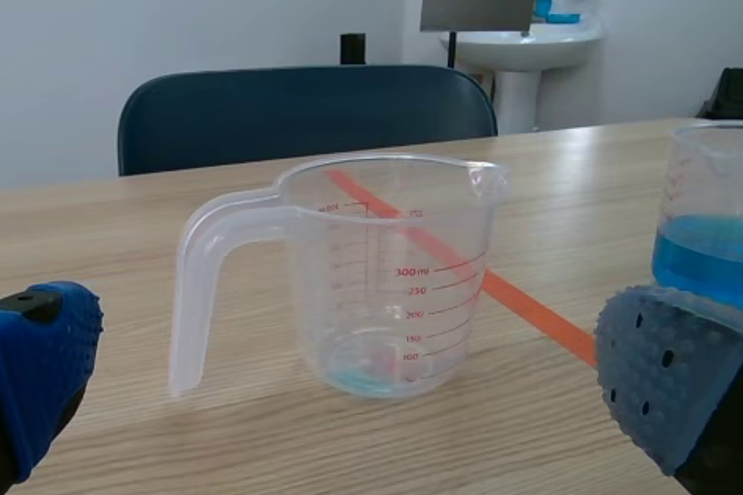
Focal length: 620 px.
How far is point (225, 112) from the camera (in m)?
0.682
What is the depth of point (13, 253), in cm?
43.0
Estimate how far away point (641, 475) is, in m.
0.223
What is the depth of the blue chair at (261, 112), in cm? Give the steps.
Real span ≈ 42.2 cm
Endpoints: (118, 128), (481, 89)
Span in pixels = √((481 - 118)² + (128 - 89)²) = 365 px
Distance = focal length · real span / span in pixels = 620 · 42.2 / 365 = 71.7 cm
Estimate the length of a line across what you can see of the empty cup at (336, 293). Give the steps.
Real span ≈ 10.1 cm
Endpoints: (335, 386), (339, 155)
Span in pixels = √((339 - 335)² + (386 - 155)²) = 231 px
